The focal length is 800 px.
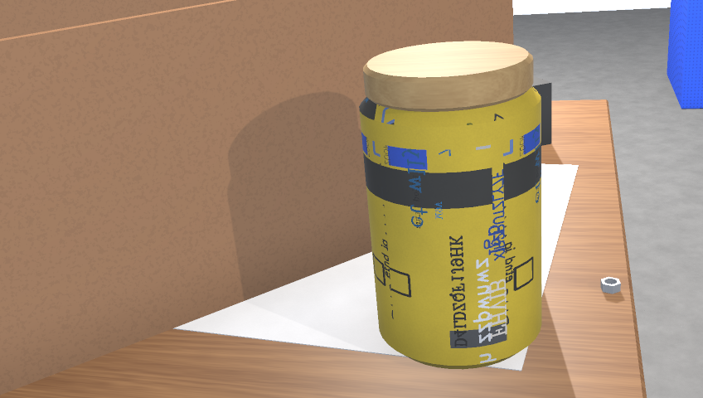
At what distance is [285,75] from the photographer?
44.4 cm

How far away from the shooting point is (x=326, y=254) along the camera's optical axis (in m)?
0.493

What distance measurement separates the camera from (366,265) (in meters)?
0.496

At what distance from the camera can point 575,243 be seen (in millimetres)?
499

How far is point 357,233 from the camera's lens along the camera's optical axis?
50.3cm

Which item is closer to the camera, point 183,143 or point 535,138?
point 535,138

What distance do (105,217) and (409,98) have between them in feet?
0.568

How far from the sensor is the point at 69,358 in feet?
1.361

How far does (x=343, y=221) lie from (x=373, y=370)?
0.413 feet

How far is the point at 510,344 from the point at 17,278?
0.240 metres

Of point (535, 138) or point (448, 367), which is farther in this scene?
point (448, 367)

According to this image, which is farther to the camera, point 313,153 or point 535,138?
point 313,153

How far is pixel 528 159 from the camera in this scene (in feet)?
1.156

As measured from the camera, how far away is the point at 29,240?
387 millimetres

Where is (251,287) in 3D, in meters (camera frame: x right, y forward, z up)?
(-0.059, 0.468, -0.052)

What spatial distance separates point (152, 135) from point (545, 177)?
0.318 metres

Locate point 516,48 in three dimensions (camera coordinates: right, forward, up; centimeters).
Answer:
(7.6, 36.9, 7.0)
